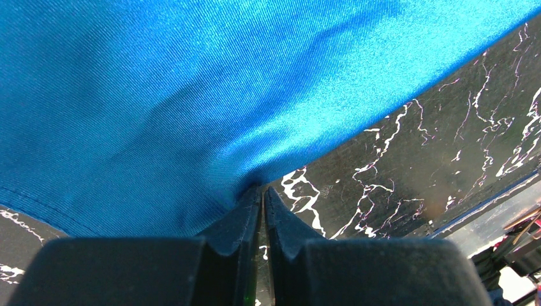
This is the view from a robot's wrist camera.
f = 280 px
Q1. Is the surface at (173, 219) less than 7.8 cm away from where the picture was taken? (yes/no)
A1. No

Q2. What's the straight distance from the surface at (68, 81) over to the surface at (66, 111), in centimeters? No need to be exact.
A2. Approx. 1 cm

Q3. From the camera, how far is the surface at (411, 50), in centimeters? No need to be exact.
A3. Approx. 12 cm

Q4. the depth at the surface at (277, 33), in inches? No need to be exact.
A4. Approx. 4 in

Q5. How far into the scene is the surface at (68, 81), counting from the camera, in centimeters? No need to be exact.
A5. Approx. 8 cm

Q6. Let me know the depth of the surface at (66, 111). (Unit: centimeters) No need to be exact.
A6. Approx. 9 cm

